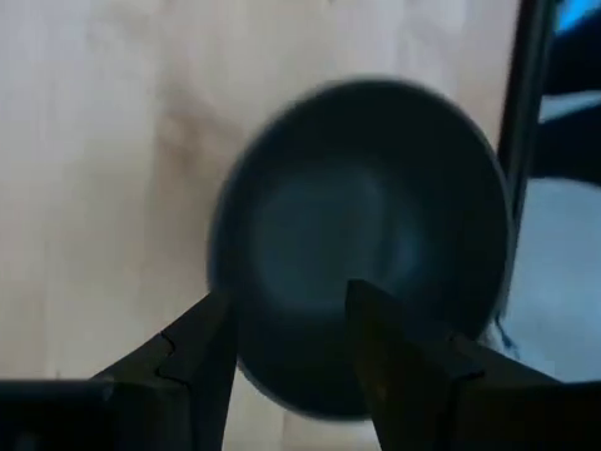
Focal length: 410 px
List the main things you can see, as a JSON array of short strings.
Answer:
["dark round bowl", "light wooden surface", "black gripper fingers", "dark strip along the surface's edge"]
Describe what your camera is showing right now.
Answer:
A dark round bowl sits on a light wooden surface near its edge, with your black gripper fingers reaching in over it from below in a blurry view.
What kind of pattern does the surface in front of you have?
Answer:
It has a pale wood-grain look with some darker brownish patches.
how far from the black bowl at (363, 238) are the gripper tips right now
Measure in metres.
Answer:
The black bowl at (363, 238) lies roughly 0.149 m from the fingertips.
